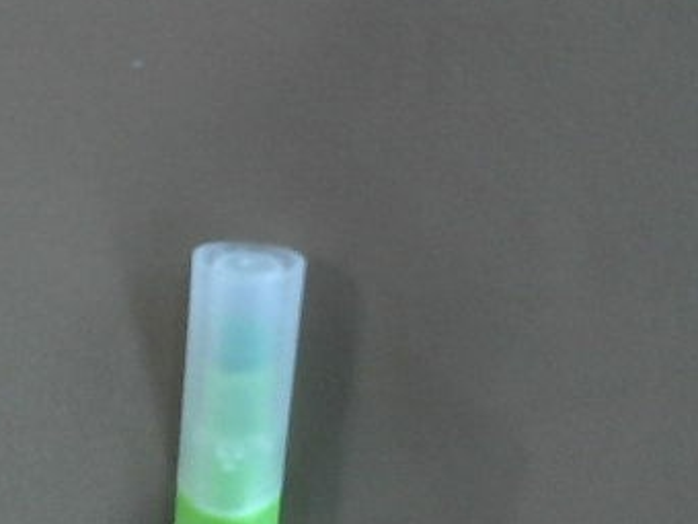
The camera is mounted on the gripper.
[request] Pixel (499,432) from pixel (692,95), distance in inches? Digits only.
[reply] 2.2
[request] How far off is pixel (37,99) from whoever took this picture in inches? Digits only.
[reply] 5.0
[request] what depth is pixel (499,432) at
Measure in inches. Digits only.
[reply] 5.8
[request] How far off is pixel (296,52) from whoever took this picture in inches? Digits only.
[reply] 5.1
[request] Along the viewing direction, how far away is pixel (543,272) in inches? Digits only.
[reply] 5.5
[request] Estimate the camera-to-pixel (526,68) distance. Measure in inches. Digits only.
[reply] 5.2
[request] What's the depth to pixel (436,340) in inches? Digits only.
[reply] 5.6
